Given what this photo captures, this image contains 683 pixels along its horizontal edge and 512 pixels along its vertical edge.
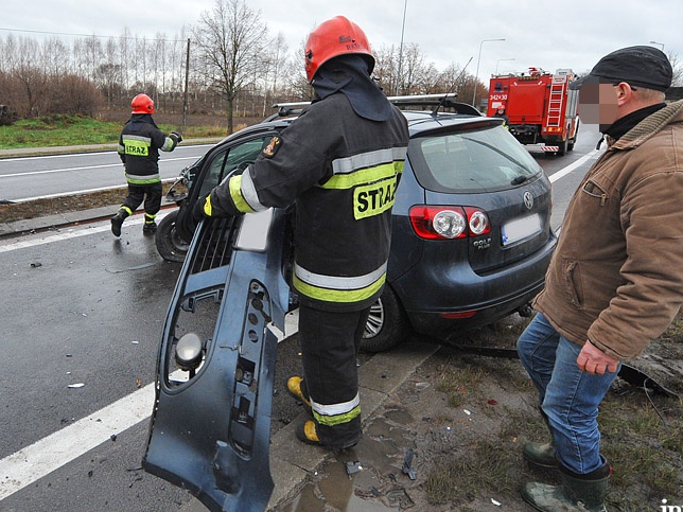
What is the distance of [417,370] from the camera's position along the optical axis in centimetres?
318

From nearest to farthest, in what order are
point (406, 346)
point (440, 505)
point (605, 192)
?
1. point (605, 192)
2. point (440, 505)
3. point (406, 346)

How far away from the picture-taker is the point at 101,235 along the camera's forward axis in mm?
6343

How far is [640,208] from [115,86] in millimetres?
53141

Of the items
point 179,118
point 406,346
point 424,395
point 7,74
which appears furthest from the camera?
point 179,118

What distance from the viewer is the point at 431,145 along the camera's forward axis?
10.5 feet

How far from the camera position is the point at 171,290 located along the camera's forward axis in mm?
4593

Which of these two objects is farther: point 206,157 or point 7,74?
point 7,74

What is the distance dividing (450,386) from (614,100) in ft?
5.96

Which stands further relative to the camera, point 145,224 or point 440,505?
point 145,224

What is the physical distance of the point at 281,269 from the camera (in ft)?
7.51

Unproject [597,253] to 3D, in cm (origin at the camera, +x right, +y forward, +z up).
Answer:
(92, 179, 1)

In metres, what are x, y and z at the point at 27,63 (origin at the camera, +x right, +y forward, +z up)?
(-25.12, 40.41, 15.46)

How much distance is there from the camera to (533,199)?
10.9 feet

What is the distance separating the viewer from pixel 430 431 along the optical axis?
8.50 ft

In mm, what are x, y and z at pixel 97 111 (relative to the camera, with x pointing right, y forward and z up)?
(-16867, 34913, 9986)

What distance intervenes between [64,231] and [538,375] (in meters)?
6.12

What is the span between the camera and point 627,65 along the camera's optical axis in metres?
1.70

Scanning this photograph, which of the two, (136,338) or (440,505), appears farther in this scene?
(136,338)

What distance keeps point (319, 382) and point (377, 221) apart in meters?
0.78

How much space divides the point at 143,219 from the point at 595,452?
21.3 ft

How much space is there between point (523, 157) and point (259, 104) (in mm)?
49129

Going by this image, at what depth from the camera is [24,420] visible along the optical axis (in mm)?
2763
